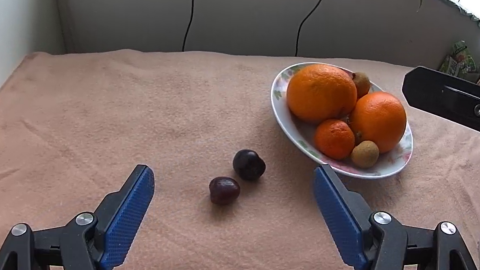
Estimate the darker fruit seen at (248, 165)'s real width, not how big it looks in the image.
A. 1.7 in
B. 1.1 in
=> B
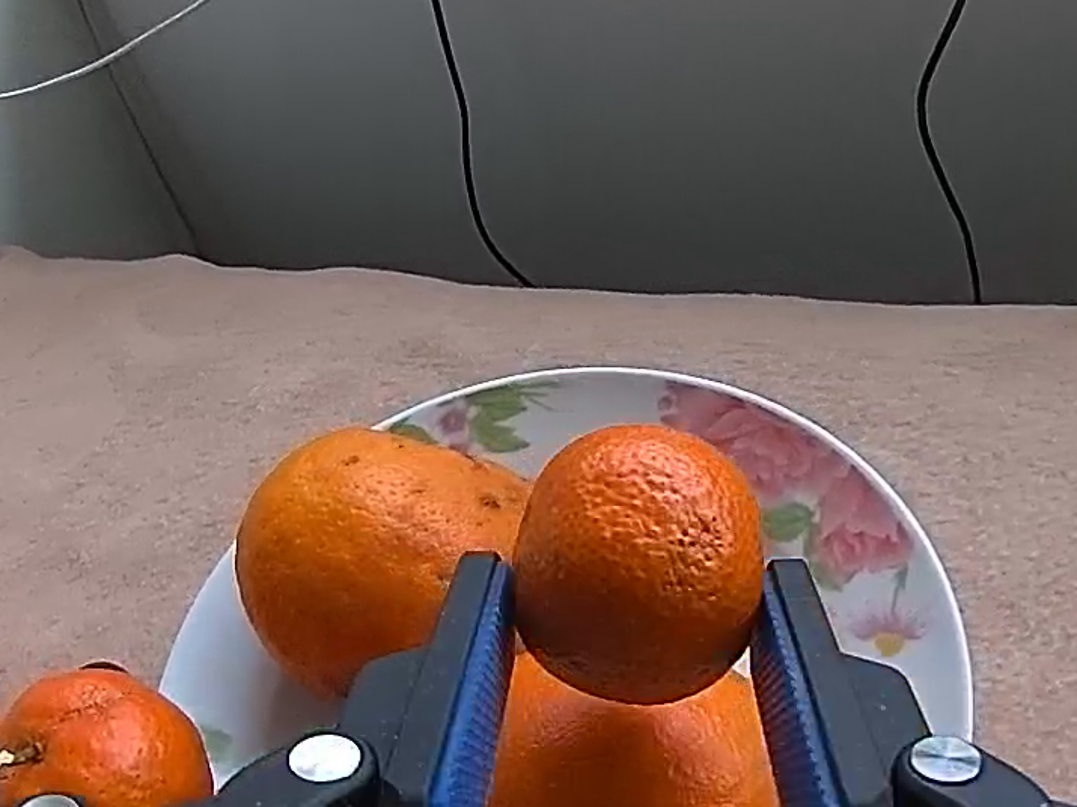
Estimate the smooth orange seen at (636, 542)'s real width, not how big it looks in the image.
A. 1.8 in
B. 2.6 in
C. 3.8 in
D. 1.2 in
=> D
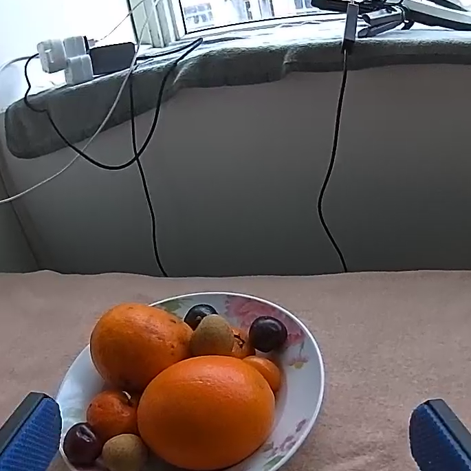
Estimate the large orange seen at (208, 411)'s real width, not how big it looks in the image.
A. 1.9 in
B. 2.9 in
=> B
